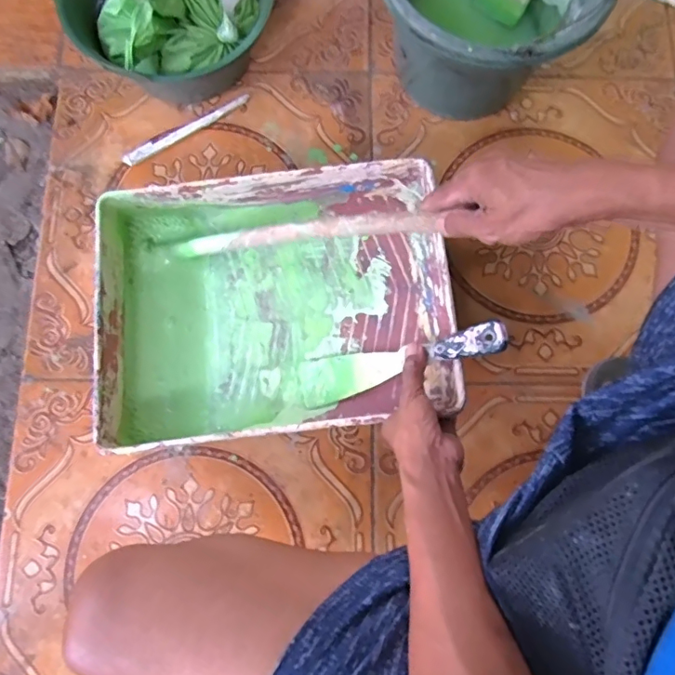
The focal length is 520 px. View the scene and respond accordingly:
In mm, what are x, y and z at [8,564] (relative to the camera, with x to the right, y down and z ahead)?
(-354, 245, 561)

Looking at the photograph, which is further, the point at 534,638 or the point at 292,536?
the point at 292,536

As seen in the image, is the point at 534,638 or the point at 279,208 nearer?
the point at 534,638

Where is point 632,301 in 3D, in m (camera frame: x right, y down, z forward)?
(0.354, -0.043, 0.631)

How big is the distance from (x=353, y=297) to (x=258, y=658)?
1.119 feet

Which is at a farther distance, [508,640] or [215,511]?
[215,511]

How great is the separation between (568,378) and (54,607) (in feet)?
2.025

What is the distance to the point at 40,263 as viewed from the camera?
2.064 ft

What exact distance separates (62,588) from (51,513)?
0.256 feet

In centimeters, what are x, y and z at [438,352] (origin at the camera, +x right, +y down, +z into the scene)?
(9.4, 1.4, 48.6)

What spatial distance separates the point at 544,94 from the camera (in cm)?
68.5

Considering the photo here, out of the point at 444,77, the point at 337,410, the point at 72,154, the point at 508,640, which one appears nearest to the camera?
the point at 508,640

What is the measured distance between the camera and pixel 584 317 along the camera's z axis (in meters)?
0.626

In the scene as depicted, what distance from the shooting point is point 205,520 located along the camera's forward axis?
569 mm

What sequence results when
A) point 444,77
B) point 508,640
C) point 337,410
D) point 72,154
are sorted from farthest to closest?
1. point 72,154
2. point 444,77
3. point 337,410
4. point 508,640

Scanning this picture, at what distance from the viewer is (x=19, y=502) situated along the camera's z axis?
0.568 metres

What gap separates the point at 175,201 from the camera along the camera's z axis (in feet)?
1.898

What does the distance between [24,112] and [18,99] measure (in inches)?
1.46

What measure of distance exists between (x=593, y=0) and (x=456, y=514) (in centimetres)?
53.9

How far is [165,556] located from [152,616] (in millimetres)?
43

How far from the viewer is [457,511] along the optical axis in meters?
0.383

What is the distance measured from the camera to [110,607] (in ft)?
1.154

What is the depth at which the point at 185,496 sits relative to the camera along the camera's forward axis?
0.575m
